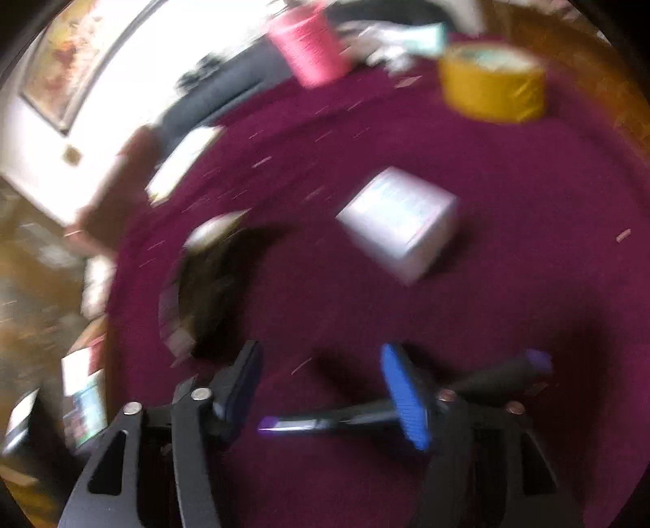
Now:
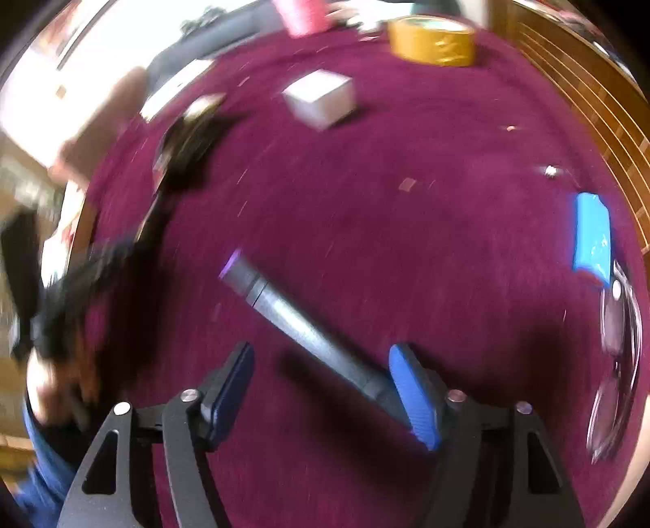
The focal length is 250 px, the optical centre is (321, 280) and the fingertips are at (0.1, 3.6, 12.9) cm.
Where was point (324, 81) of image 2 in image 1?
[409, 202]
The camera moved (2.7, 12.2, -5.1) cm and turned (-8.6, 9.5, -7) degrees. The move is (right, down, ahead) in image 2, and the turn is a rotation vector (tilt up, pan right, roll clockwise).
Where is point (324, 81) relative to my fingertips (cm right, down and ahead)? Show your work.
Same point in image 1: (409, 202)
Lens distortion: too large to triangulate
Estimated depth ≈ 16.8 cm
Right of the camera ≈ 0.3 cm
Down from the camera ≈ -17.5 cm
Offset = (right, down, depth) − fingertips = (0.3, -17.5, 16.8) − (0.1, 3.6, 12.9) = (0.2, -21.1, 3.9) cm
Between the fingers? no
